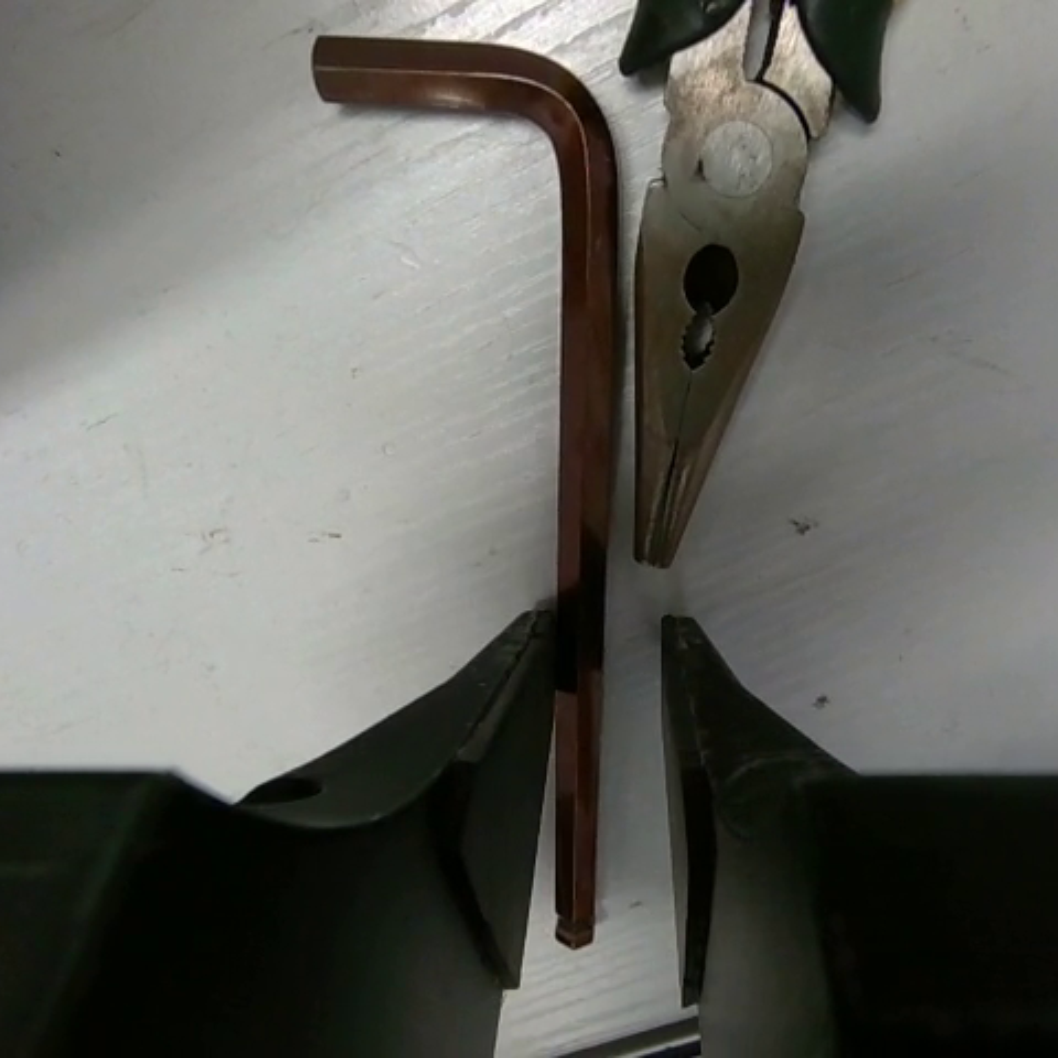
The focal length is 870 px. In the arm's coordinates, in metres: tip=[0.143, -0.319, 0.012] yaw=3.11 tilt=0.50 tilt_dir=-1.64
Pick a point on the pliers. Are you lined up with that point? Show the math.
Pliers: pixel (757, 71)
Where the gripper would land: (604, 634)
Gap right in the picture ≈ 0.020 m
Gap up in the picture ≈ 0.086 m
Picture right, in the arm's axes = (cos(yaw), sin(yaw)) = (cos(3.11), sin(3.11)) = (-1.000, 0.032)
Picture up, in the arm's axes = (-sin(yaw), cos(yaw)) = (-0.032, -1.000)
Move = gap right · picture right + gap up · picture up = 0.020 · (-1.000, 0.032) + 0.086 · (-0.032, -1.000) = (-0.023, -0.085) m
Goal = tip + move = (0.143, -0.319) + (-0.023, -0.085) = (0.120, -0.404) m
Length of the move = √((-0.023)² + (-0.085)²) = 0.088 m
Lined up (within 0.02 m)? 0.088 ≥ 0.02, so no
